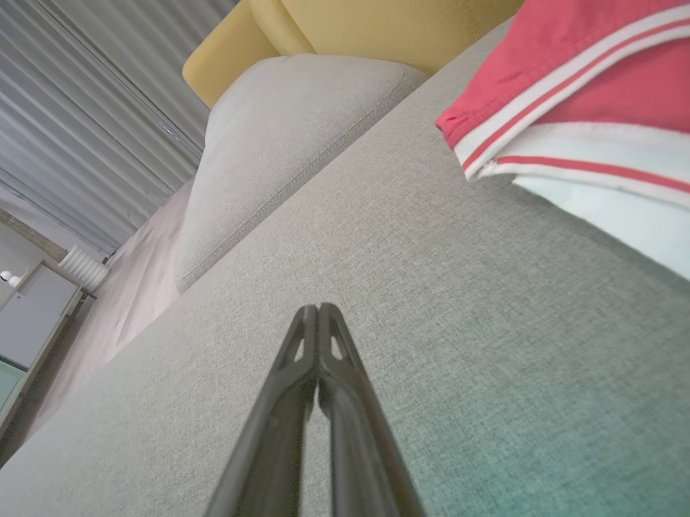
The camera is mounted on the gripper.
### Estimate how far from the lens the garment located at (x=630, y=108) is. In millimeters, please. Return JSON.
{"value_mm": 130}

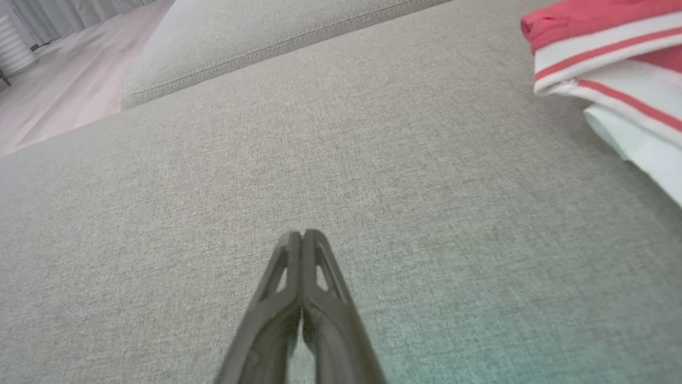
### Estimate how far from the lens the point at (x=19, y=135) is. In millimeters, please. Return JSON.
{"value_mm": 1551}

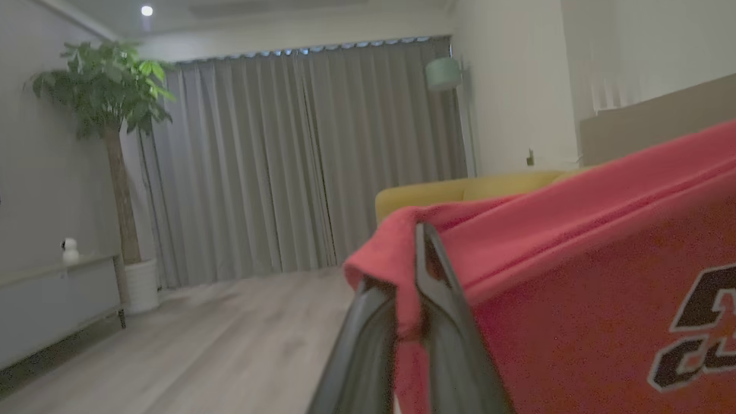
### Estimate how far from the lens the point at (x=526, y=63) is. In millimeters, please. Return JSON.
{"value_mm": 2002}

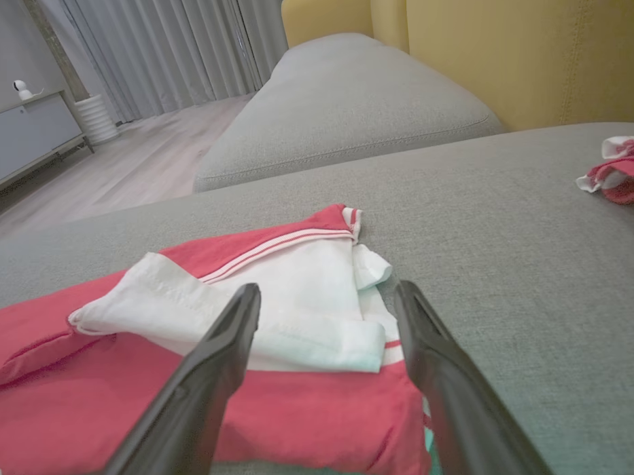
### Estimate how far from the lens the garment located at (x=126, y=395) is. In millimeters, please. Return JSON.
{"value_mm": 160}

